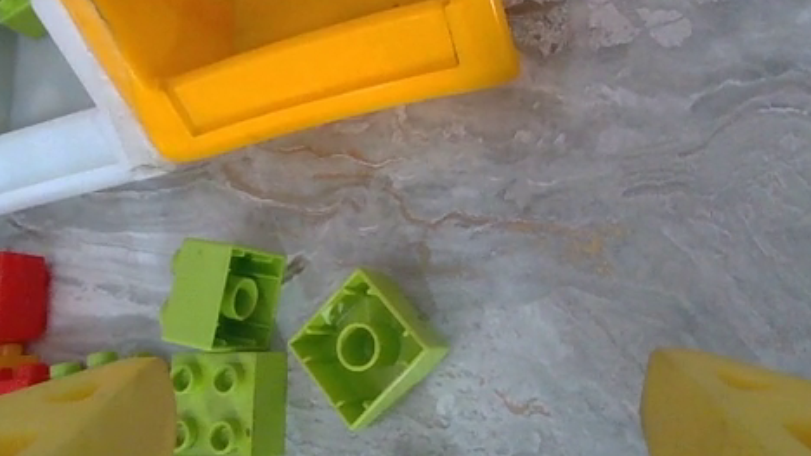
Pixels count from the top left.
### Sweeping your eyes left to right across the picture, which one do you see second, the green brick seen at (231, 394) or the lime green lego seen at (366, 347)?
the lime green lego

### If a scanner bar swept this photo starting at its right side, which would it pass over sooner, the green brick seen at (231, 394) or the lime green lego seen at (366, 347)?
the lime green lego

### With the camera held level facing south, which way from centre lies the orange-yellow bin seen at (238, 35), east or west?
east

